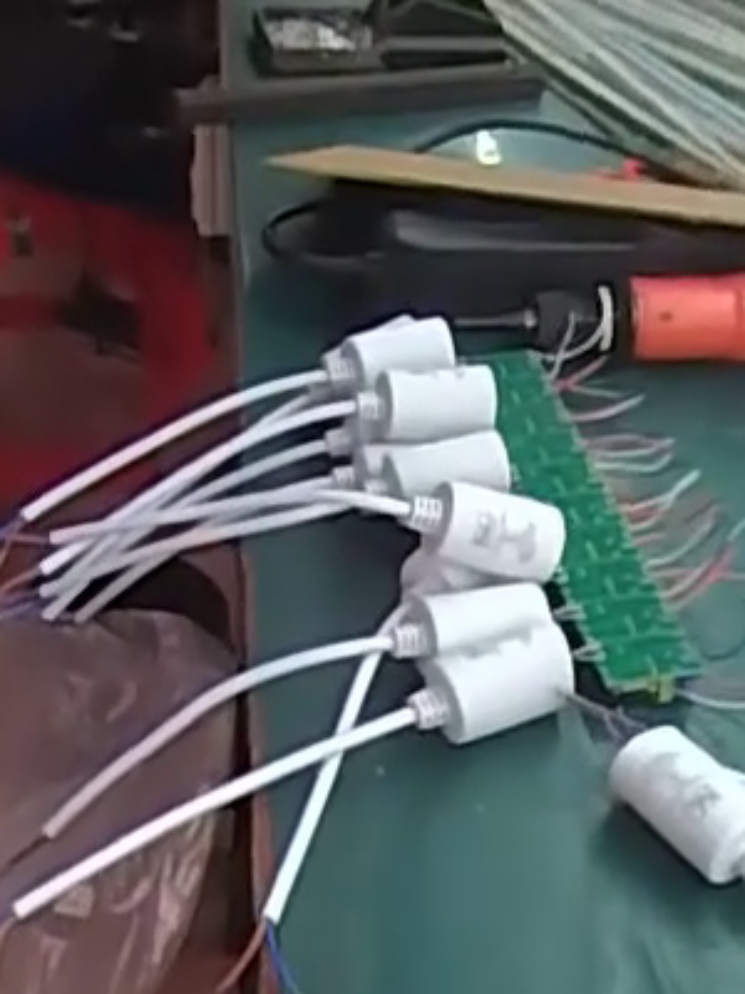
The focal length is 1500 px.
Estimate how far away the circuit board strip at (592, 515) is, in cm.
60.0
